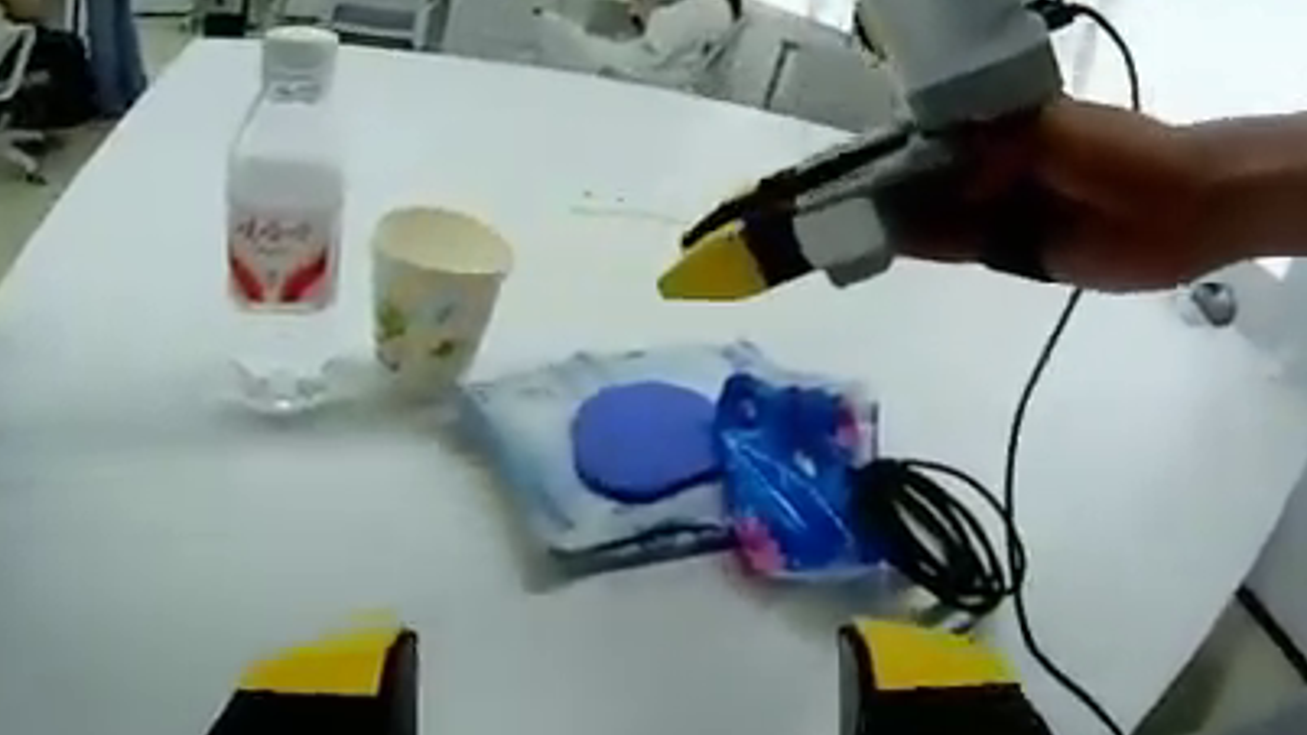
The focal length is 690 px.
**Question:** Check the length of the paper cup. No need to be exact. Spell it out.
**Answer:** ninety-two millimetres

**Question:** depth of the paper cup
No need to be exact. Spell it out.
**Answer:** three hundred eight millimetres

